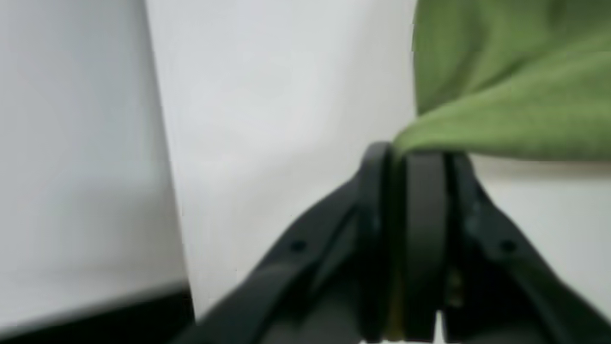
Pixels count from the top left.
How distant is point (x=438, y=18) from point (x=575, y=230)?
1. 6 cm 2. 12 cm
Answer: 2. 12 cm
Camera-wise, point (x=3, y=51) or point (x=237, y=86), which is closer?
1. point (x=237, y=86) 2. point (x=3, y=51)
Answer: 1. point (x=237, y=86)
what depth is point (x=431, y=199) at
1. 2 cm 2. 9 cm 3. 3 cm 4. 6 cm
Answer: 2. 9 cm
Point (x=237, y=86) from point (x=431, y=199), distance?
1. 52 cm 2. 28 cm
Answer: 2. 28 cm
Which is more close to camera, point (x=14, y=204) or point (x=438, y=18)?
1. point (x=14, y=204) 2. point (x=438, y=18)
Answer: 2. point (x=438, y=18)
